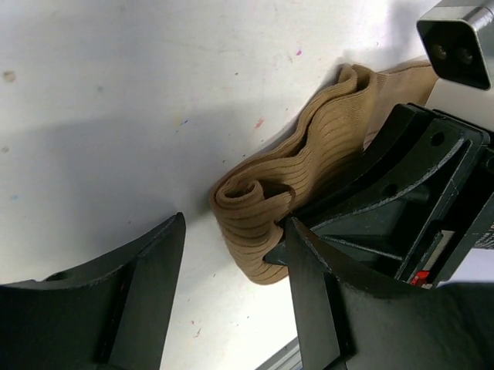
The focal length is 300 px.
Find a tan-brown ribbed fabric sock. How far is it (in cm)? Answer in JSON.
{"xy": [273, 183], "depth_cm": 17.0}
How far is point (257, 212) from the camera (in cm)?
15.7
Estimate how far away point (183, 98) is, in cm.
12.6
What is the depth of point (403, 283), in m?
0.071
